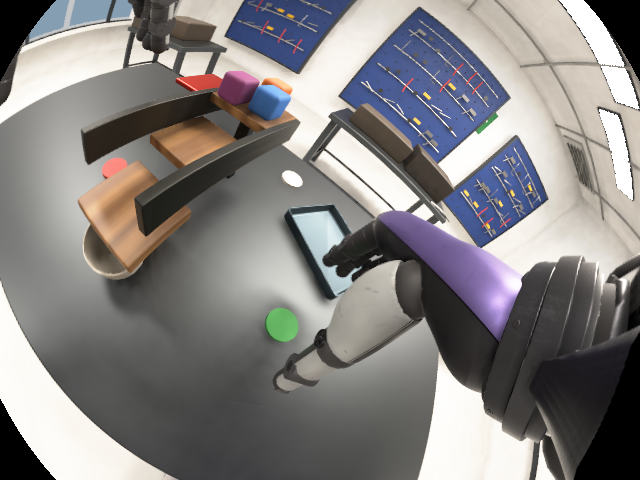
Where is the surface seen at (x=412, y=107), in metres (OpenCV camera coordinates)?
(1.402, -2.008, 2.622)

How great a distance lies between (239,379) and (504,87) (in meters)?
4.286

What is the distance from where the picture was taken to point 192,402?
20.0cm

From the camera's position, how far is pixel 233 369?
262 mm

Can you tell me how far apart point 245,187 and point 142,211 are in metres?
0.346

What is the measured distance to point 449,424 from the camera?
130.2 centimetres

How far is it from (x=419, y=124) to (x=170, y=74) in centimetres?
327.5

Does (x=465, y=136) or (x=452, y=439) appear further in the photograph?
(x=465, y=136)

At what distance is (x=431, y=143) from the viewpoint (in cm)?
285.7

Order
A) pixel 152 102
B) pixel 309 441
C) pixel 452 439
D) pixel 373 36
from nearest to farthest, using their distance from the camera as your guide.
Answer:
pixel 152 102 < pixel 309 441 < pixel 452 439 < pixel 373 36

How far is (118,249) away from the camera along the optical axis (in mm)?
170

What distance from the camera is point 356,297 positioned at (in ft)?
0.436

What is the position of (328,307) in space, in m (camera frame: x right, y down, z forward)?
(0.017, 0.138, 0.425)

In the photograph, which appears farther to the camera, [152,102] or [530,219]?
[530,219]

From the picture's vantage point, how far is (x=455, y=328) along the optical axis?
0.076 meters

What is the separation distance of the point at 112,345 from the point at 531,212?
502.8 centimetres

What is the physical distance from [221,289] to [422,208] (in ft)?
13.169

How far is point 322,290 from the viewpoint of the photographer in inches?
17.18

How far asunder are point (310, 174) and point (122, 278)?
56.8 cm

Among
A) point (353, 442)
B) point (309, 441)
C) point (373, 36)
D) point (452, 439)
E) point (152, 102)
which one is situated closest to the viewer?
point (152, 102)

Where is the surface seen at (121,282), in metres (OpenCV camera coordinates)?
(-0.299, 0.064, 0.222)

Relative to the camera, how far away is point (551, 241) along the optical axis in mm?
2498
